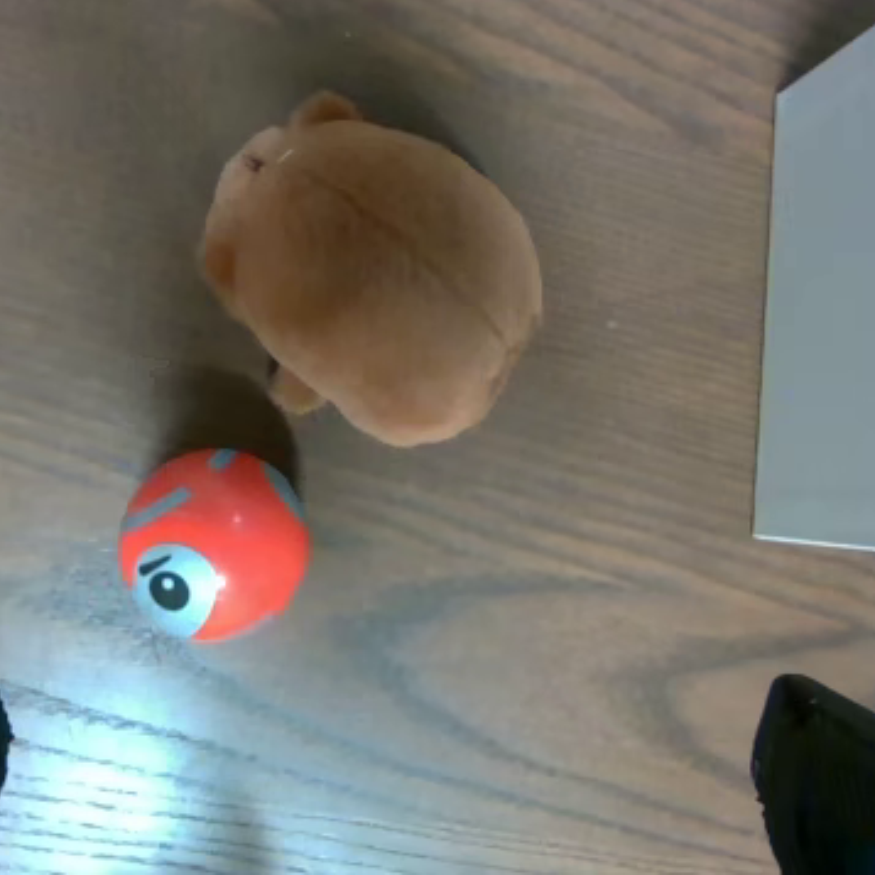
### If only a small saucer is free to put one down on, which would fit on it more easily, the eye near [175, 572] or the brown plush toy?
The eye

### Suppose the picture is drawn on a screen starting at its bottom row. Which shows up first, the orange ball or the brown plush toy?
The orange ball

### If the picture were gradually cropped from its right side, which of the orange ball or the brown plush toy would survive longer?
The orange ball

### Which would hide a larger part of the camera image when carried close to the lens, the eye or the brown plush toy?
The brown plush toy

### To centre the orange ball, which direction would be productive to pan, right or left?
Left

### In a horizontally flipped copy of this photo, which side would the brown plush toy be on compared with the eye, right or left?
Left

